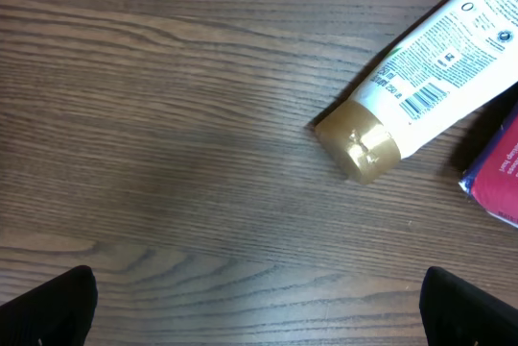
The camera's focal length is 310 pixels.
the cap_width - 3 cm
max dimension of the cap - 4 cm
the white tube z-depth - 17 cm
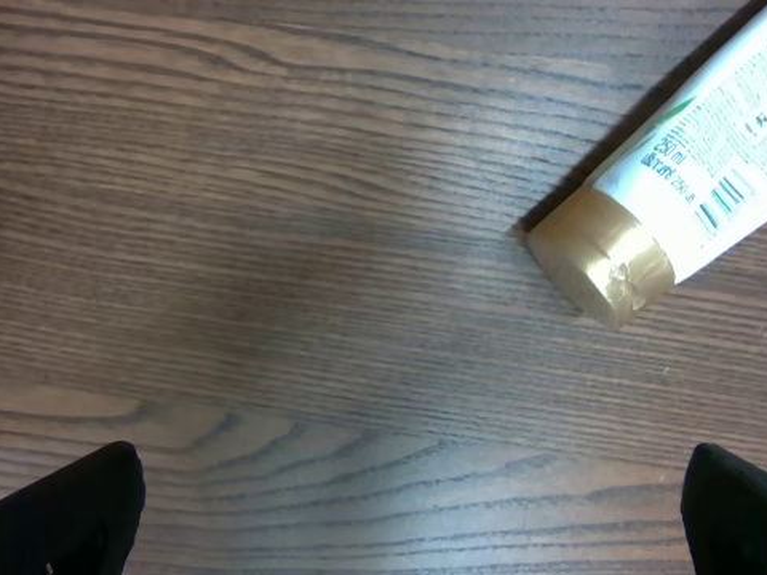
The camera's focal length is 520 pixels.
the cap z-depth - 17 cm
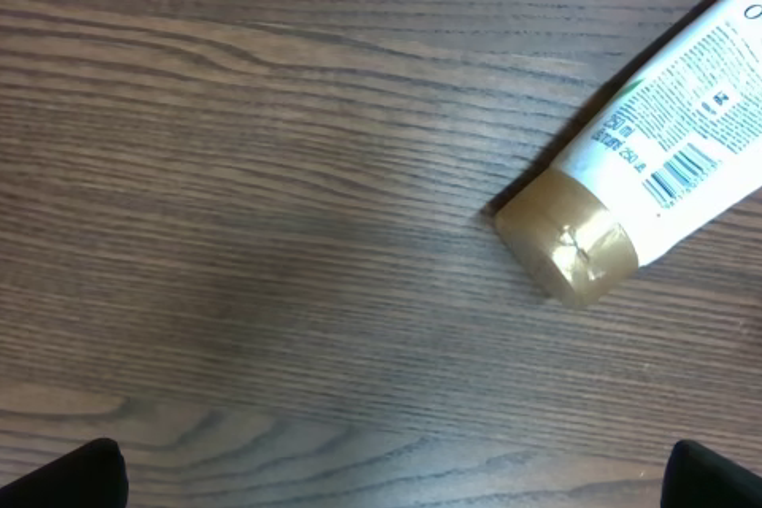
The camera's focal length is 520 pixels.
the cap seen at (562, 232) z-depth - 17 cm
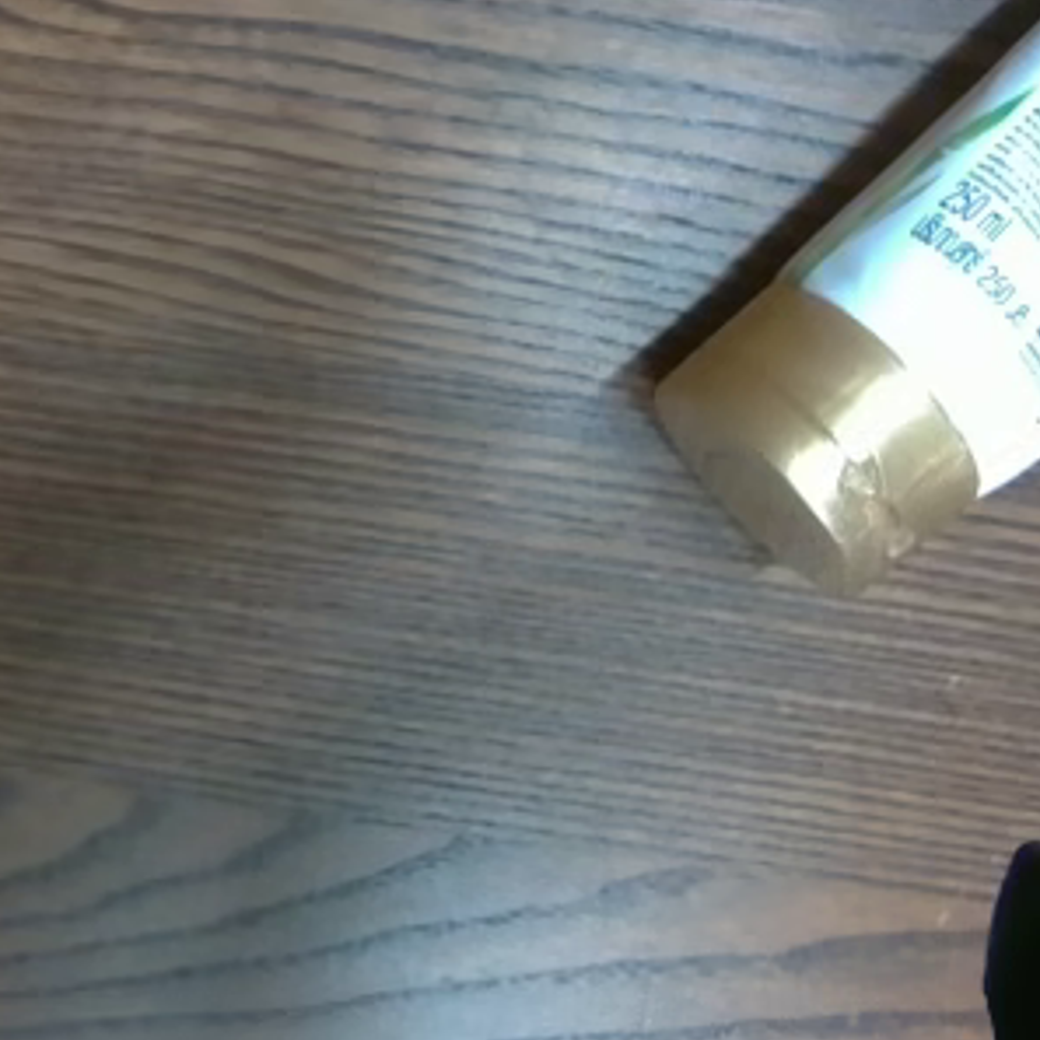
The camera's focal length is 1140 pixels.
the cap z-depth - 17 cm
